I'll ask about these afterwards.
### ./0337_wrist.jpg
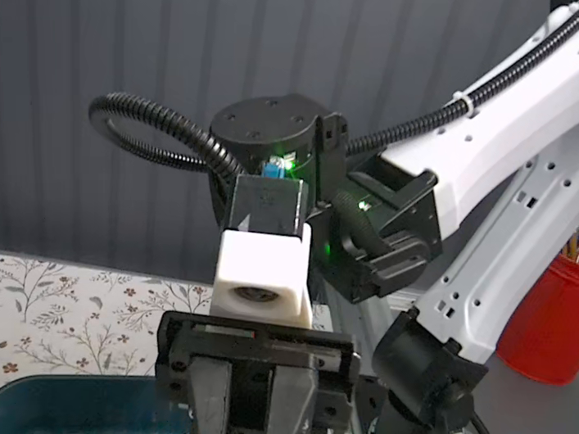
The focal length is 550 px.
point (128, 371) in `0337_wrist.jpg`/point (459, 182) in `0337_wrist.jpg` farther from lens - Point (128, 371) in `0337_wrist.jpg`.
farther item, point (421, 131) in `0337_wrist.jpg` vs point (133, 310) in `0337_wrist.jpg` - Point (133, 310) in `0337_wrist.jpg`.
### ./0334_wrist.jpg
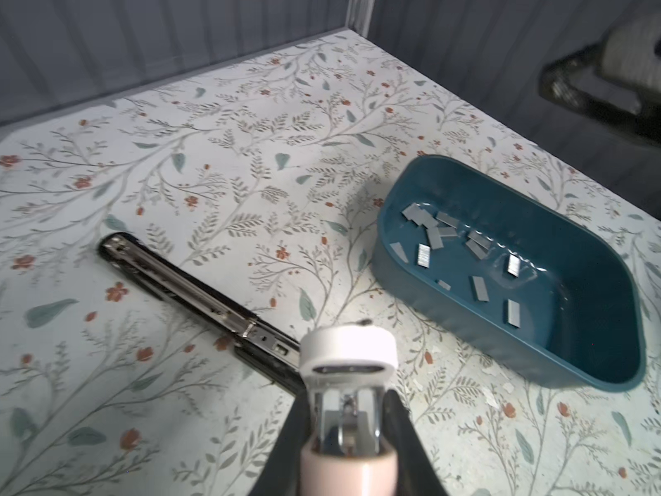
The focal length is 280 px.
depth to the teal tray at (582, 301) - 11.4 inches.
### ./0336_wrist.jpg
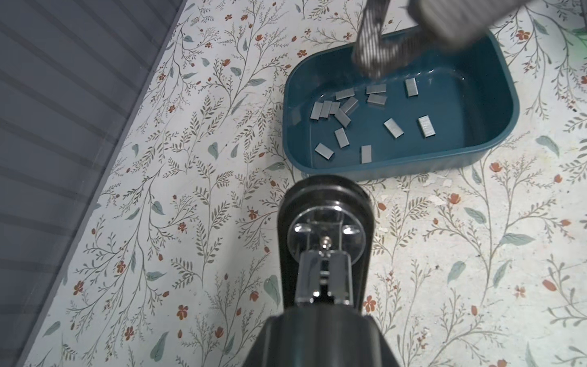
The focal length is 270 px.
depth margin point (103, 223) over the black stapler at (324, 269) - 15.5 inches.
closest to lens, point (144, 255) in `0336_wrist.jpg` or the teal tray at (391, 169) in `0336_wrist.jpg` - The teal tray at (391, 169) in `0336_wrist.jpg`.
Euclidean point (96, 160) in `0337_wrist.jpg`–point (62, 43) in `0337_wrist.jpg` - 6.0 inches.
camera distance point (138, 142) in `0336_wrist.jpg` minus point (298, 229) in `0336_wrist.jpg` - 16.6 inches.
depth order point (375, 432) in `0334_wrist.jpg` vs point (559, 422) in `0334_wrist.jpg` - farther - Point (559, 422) in `0334_wrist.jpg`.
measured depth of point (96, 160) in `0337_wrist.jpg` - 29.9 inches.
